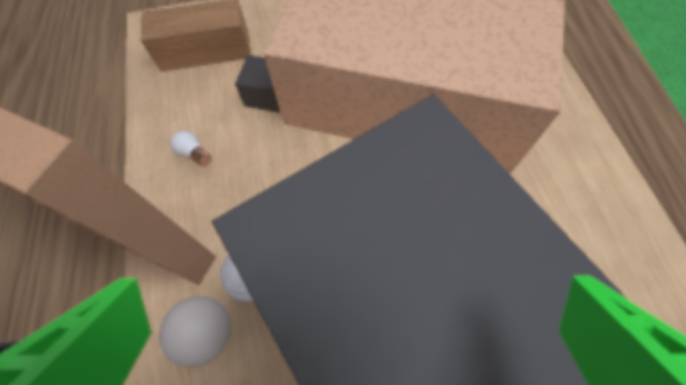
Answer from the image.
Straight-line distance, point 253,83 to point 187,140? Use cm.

approximately 7.7 centimeters

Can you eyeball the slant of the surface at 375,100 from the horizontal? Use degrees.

approximately 90°

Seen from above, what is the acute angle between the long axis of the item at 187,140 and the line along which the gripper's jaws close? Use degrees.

approximately 38°

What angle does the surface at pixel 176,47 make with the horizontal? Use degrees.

approximately 90°

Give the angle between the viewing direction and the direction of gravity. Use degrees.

approximately 24°

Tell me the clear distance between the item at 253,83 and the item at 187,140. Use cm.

approximately 5.5 centimeters

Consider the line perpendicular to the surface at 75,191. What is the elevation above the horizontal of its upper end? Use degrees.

approximately 0°

